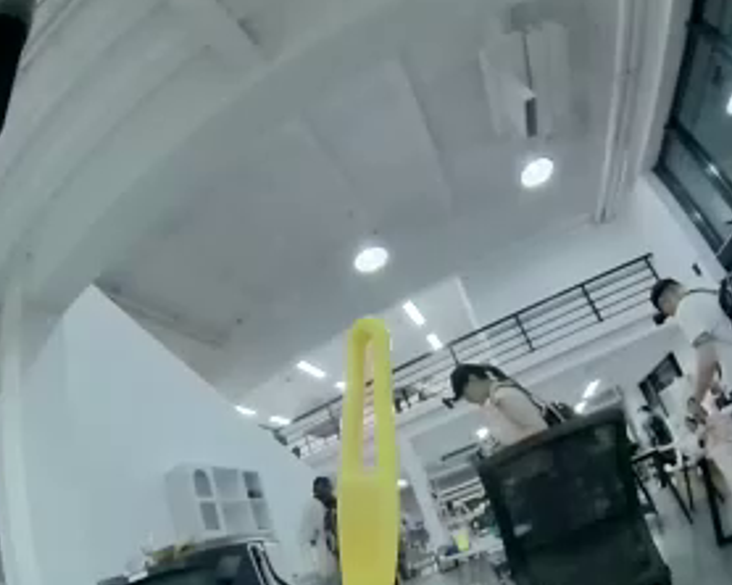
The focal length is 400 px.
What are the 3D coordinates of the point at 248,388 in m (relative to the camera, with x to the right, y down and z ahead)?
(-2.081, 1.600, 6.780)

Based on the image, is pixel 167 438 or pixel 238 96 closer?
pixel 238 96

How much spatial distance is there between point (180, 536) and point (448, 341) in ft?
17.366

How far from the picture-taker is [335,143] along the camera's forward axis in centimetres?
520.2

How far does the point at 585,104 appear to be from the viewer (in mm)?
5170

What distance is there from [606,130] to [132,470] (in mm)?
6470

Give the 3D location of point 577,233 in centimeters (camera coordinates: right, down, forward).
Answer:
(343.9, -114.6, 644.3)

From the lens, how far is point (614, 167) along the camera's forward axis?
5.396 metres

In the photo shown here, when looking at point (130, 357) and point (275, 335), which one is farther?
point (275, 335)

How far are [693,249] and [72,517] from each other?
6.753 metres

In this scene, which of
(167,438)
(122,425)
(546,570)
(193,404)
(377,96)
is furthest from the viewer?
(377,96)

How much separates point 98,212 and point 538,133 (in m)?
4.991

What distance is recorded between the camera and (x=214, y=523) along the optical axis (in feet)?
8.256

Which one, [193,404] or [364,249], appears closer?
[193,404]

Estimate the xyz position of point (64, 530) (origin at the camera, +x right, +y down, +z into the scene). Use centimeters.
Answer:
(-119.2, 80.0, 113.1)

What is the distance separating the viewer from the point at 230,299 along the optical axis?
639.5 cm

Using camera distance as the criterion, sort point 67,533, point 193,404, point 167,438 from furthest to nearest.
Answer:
point 193,404 → point 167,438 → point 67,533

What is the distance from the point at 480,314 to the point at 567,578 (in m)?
5.788

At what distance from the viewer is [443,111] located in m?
5.210

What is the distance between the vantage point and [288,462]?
4.327 meters

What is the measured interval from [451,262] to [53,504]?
6537 mm

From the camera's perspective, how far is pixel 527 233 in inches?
272.74

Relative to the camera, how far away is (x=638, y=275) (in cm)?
575.2
